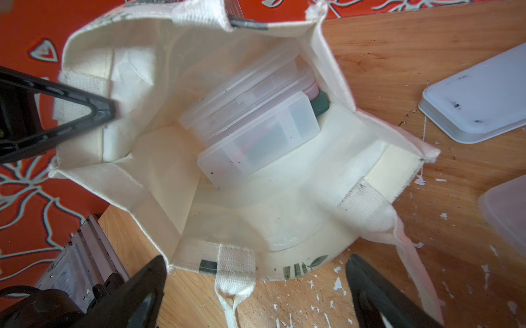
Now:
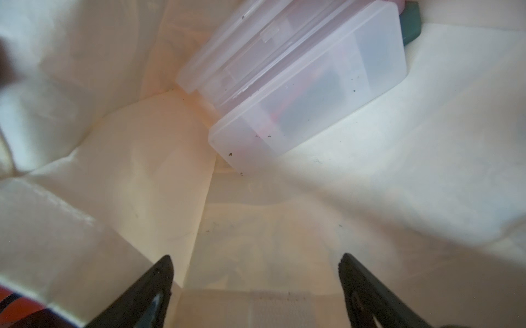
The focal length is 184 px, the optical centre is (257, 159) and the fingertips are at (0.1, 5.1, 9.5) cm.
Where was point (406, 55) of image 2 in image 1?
[318, 120]
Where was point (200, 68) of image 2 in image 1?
[197, 114]
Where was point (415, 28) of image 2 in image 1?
[323, 106]
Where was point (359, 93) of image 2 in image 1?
[294, 139]
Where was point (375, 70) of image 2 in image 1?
[303, 127]
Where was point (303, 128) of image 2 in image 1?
[262, 162]
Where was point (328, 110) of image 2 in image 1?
[277, 151]
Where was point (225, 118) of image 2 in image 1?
[211, 148]
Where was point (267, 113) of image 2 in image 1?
[238, 146]
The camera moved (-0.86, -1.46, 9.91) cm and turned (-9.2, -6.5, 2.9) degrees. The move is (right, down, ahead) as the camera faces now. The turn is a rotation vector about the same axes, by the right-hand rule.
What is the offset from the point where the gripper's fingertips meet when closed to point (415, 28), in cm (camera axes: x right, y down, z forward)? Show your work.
Same point in image 1: (323, 106)
Lens distortion: small
Without the rotation = (323, 106) rotated by (9.2, 6.5, -2.9) degrees = (349, 64)
Shift in x = 349 - 415 = -66 px
Pixels from centre = 349 - 257 = 92 px
Depth = (focal length × move right - pixels from centre × move ahead) / shift = (184 × (-0.86) - 92 × 9.91) / (-66) = (-158.24 - 911.72) / (-66) = -1069.96 / (-66) = 16.2 cm
Right of the camera ≈ 14.0 cm
Down from the camera ≈ -10.8 cm
From the fingertips = (right, down, depth) - fingertips = (14.0, -10.8, 16.2) - (0.1, 5.1, 9.5) = (13.9, -15.9, 6.7) cm
Would closing now pinch that exact spot? no
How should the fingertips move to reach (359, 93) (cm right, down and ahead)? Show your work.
Same point in image 1: (294, 139)
Lens distortion: small
Without the rotation = (294, 139) rotated by (9.2, 6.5, -2.9) degrees = (316, 105)
Shift in x = 316 - 359 = -43 px
Pixels from centre = 316 - 257 = 59 px
Depth = (focal length × move right - pixels from centre × move ahead) / shift = (184 × (-0.86) - 59 × 9.91) / (-43) = (-158.24 - 584.69) / (-43) = -742.93 / (-43) = 17.3 cm
Right of the camera ≈ 9.6 cm
Down from the camera ≈ -5.9 cm
From the fingertips = (right, down, depth) - fingertips = (9.6, -5.9, 17.3) - (0.1, 5.1, 9.5) = (9.5, -11.0, 7.8) cm
Would closing now pinch that exact spot? no
